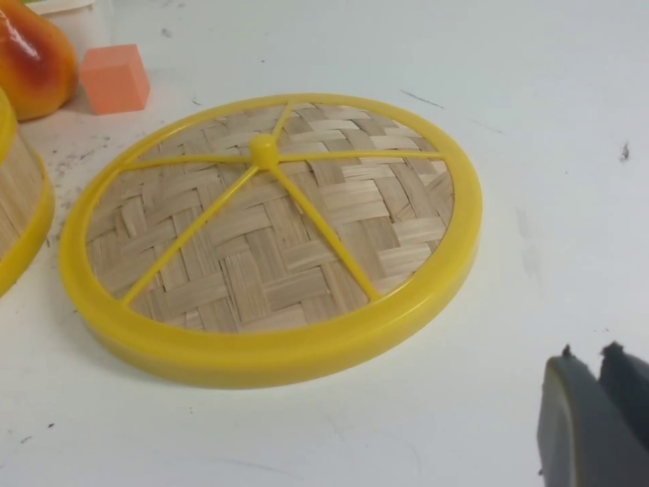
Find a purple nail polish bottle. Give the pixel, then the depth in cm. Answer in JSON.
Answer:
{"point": null, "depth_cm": null}
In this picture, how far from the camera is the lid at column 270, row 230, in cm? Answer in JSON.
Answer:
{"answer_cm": 29.0}
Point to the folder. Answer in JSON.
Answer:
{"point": null}
